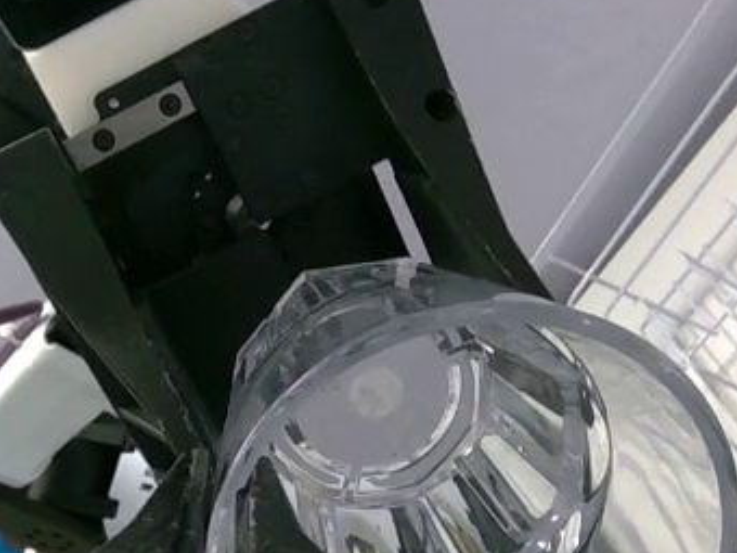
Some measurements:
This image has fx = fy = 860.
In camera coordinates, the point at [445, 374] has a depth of 18 centimeters.
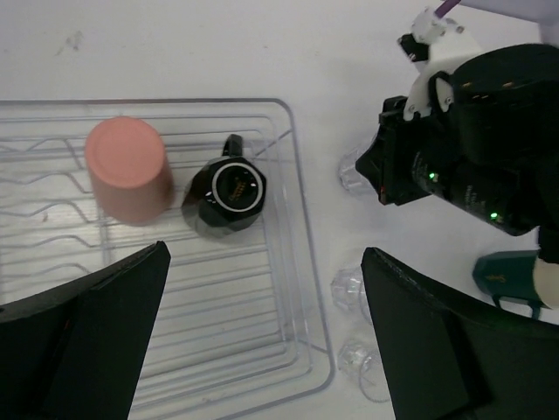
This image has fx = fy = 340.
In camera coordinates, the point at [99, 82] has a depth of 42 centimeters.
